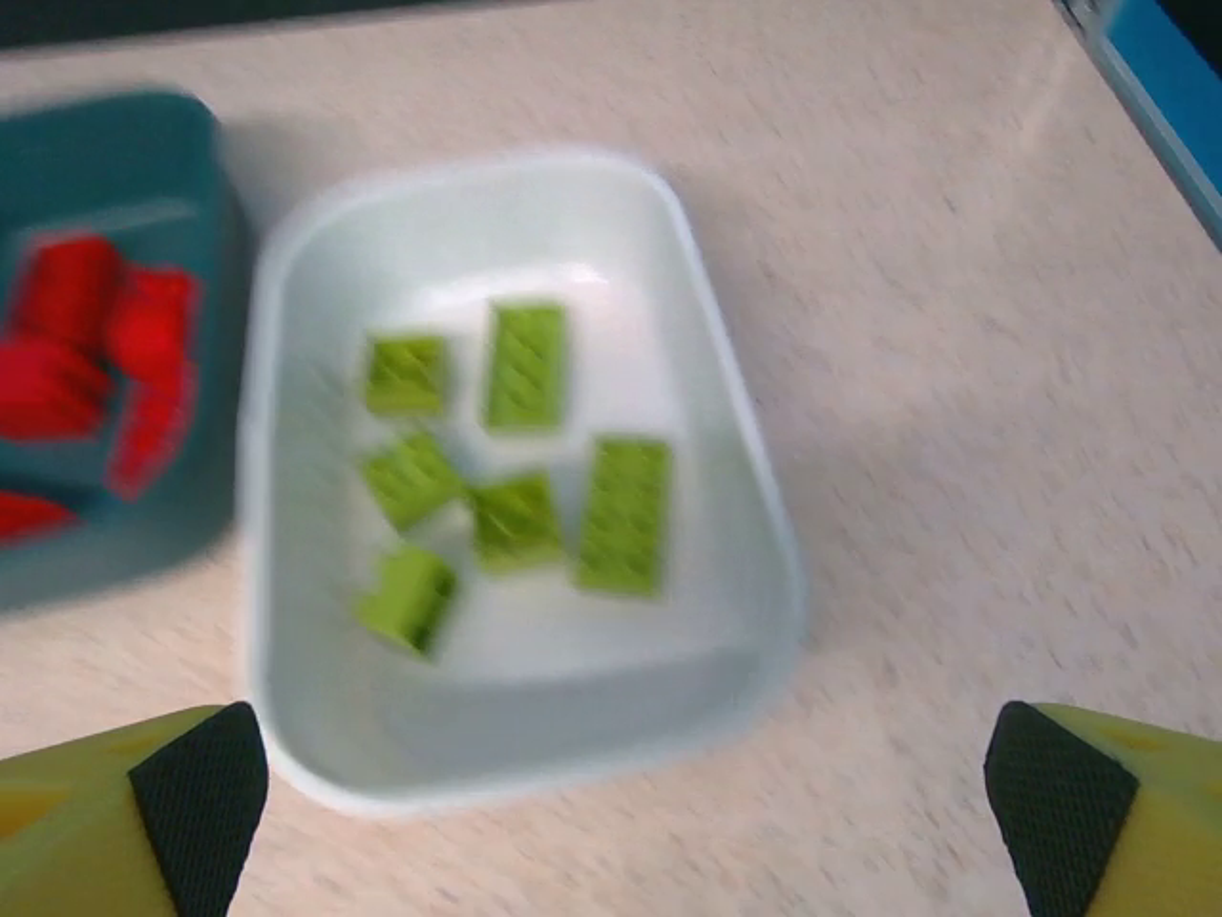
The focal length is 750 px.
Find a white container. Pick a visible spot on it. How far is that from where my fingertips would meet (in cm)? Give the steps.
Where the fingertips would meet: at (624, 744), depth ≈ 9.3 cm
White container: at (558, 686), depth ≈ 26.2 cm
Ahead = object depth − fingertip depth = 26.2 − 9.3 = 16.9 cm
Right of the fingertips ≈ -2.1 cm
Down from the fingertips ≈ 4.3 cm
Straight-line distance = √(ahead² + right² + down²) = √(16.9² + (-2.1)² + 4.3²) = 17.6 cm
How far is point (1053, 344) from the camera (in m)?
0.325
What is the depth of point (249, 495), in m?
0.239
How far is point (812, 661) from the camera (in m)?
0.264
